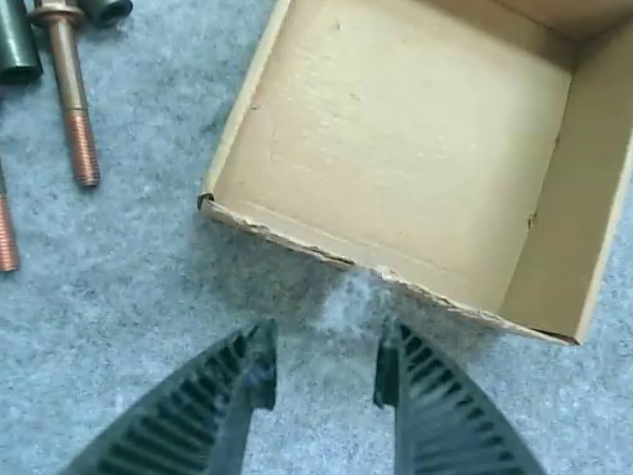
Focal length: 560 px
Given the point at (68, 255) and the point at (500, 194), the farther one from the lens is the point at (500, 194).
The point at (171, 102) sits 9.0 inches from the camera.
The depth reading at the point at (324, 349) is 9.4 inches.
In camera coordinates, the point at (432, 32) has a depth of 10.1 inches.
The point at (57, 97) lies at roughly 8.7 inches from the camera.
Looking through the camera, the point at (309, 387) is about 9.3 inches away.
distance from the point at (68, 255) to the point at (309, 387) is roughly 4.4 inches
